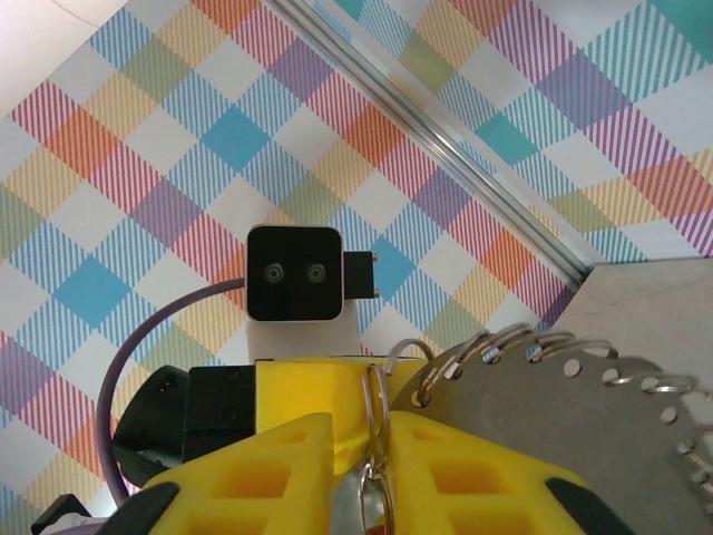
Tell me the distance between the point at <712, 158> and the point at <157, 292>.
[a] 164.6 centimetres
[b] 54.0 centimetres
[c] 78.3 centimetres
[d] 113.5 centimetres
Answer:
c
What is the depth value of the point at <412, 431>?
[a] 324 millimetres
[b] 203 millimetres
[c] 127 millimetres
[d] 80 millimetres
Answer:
d
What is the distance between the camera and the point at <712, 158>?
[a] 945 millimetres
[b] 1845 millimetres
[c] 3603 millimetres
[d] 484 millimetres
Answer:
d
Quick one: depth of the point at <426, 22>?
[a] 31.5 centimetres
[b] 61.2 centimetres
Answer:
b
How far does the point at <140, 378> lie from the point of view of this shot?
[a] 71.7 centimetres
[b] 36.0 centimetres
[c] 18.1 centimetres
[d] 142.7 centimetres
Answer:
a
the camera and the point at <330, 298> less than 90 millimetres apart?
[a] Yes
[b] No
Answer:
b
